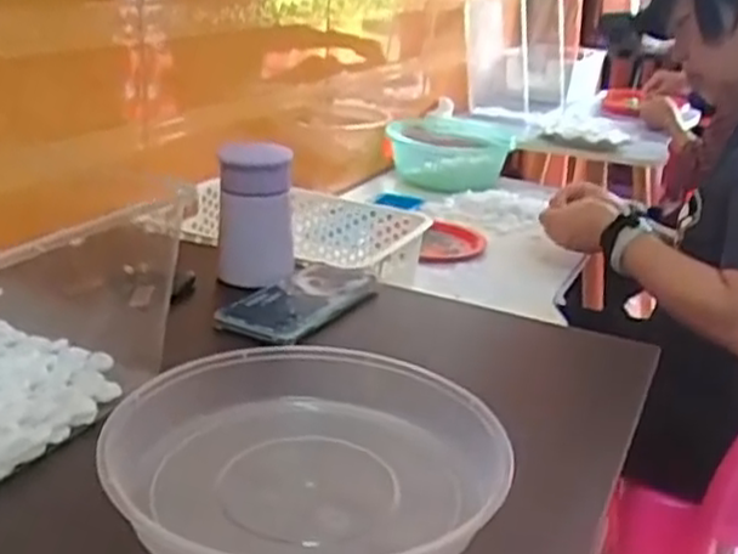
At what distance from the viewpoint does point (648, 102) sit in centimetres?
211.5

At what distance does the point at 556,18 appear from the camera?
271.9 cm

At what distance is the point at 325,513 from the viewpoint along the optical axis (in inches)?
19.90

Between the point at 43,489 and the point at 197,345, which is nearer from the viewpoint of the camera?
the point at 43,489

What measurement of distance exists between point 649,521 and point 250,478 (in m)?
0.74

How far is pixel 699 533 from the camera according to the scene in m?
1.08

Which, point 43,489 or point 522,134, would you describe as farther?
point 522,134

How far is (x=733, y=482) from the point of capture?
1026 mm

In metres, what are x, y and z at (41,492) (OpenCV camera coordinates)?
(-0.192, 0.127, 0.518)

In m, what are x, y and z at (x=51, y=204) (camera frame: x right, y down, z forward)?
(-0.330, -0.075, 0.921)

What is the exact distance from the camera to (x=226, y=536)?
48.7cm

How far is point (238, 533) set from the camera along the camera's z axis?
0.49m

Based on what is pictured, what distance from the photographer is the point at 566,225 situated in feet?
3.93

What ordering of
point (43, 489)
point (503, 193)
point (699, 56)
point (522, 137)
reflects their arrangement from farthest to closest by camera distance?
point (522, 137)
point (503, 193)
point (699, 56)
point (43, 489)

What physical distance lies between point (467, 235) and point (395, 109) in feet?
2.64

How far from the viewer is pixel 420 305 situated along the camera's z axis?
841 mm

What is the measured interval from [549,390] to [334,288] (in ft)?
0.78

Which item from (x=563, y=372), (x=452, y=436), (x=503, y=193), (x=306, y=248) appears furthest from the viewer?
(x=503, y=193)

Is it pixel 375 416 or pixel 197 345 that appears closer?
pixel 375 416

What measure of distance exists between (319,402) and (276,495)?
0.11m

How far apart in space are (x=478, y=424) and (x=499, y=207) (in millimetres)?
948

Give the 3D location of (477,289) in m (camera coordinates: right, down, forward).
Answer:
(0.150, 0.018, 1.201)

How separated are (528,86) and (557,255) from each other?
1.05 metres
